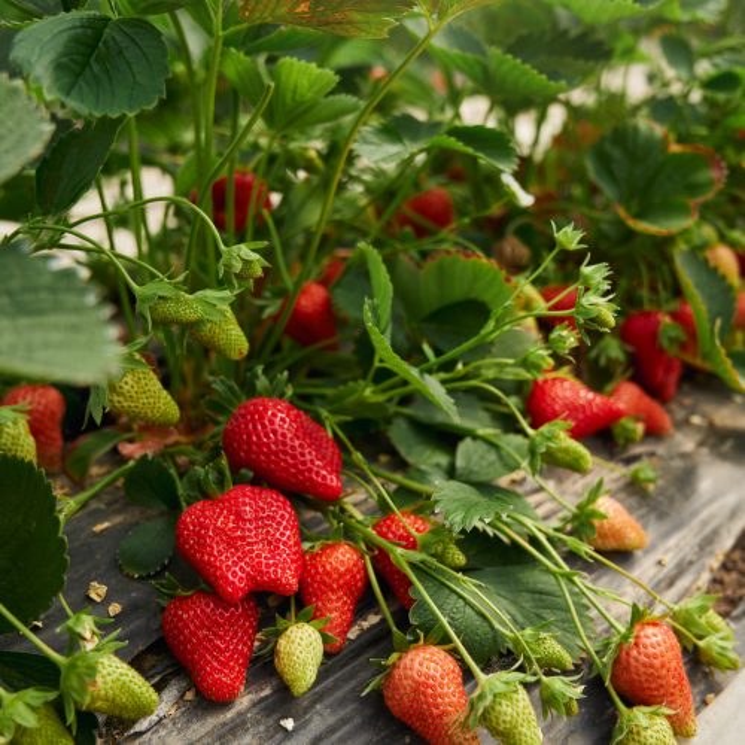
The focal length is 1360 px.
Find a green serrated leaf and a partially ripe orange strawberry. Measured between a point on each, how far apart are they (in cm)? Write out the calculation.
Green serrated leaf: pixel (94, 61), depth ≈ 44.9 cm
Partially ripe orange strawberry: pixel (656, 674), depth ≈ 47.5 cm
Gap across the image ≈ 28.3 cm
Depth gap = 47.5 - 44.9 = 2.6 cm
Distance = √(gap across the image² + depth gap²) = √(28.3² + 2.6²) = 28.4 cm
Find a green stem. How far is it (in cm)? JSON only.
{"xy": [337, 178], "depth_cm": 51.0}
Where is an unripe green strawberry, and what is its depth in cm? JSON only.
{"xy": [119, 690], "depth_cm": 42.4}
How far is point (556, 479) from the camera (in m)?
0.605
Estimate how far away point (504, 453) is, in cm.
54.6
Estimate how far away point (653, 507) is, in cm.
60.5
